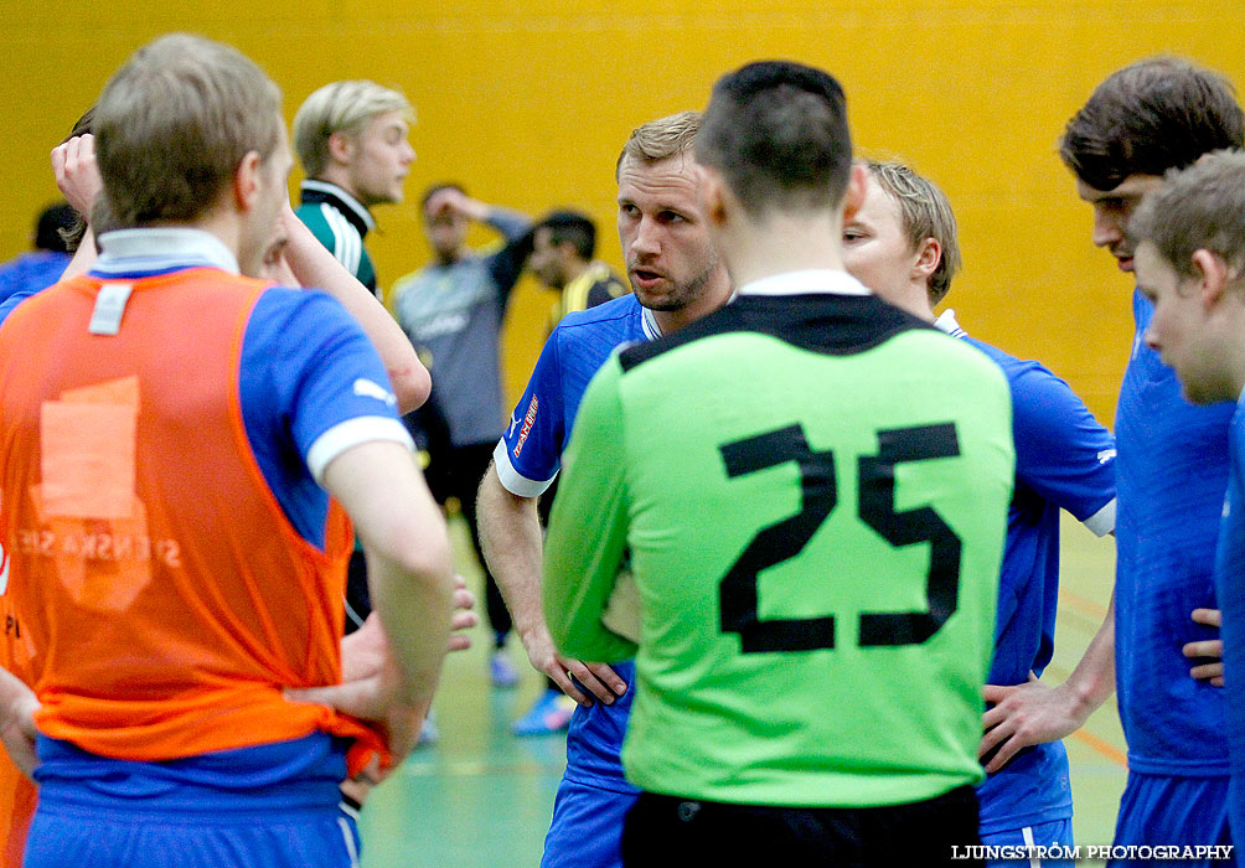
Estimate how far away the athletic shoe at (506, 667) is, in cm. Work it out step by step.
Edge pixels: (503, 647), (503, 688)
Actual span across the view ≈ 20.8 cm
Apparent span = 688 − 647 = 41 px
Focal length ≈ 2620 px
Depth = focal length × actual span / apparent span = 2620 × 20.8 / 41 = 1329.2 cm
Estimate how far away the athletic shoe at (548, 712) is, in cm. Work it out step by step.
Edge pixels: (561, 692), (520, 736)
Actual span across the view ≈ 26.8 cm
Apparent span = √((561 − 520)² + (736 − 692)²) = 60 px
Depth = focal length × actual span / apparent span = 2620 × 26.8 / 60 = 1170.3 cm
